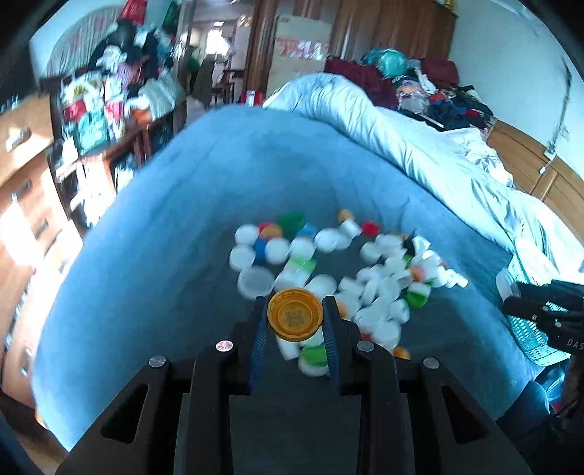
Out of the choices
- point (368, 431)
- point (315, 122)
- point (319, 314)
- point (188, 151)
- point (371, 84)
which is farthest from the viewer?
point (371, 84)

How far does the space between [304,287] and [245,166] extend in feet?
1.139

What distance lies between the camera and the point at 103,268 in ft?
0.703

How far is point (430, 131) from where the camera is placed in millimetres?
1070

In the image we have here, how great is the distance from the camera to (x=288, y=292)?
0.391ft

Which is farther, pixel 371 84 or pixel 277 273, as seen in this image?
pixel 371 84

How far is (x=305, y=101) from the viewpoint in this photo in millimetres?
983

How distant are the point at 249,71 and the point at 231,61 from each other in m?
2.370

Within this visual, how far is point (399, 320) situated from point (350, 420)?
12.9cm

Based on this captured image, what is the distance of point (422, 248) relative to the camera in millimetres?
314

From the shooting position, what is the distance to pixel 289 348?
0.179 m

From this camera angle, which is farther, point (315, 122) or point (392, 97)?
point (392, 97)

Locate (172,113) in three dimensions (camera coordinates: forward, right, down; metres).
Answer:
(1.382, -0.972, -1.087)

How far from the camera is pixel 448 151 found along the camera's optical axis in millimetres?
917

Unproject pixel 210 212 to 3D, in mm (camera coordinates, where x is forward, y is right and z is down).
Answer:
(333, -128, -55)

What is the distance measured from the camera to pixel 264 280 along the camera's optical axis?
0.247m

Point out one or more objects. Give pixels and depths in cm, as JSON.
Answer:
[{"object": "pale blue quilt", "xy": [401, 145], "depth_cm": 65.9}, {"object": "yellow cap", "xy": [295, 314], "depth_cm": 11.4}, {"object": "blue-grey blanket", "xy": [174, 233], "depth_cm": 28.5}]

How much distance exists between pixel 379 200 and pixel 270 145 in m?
0.344
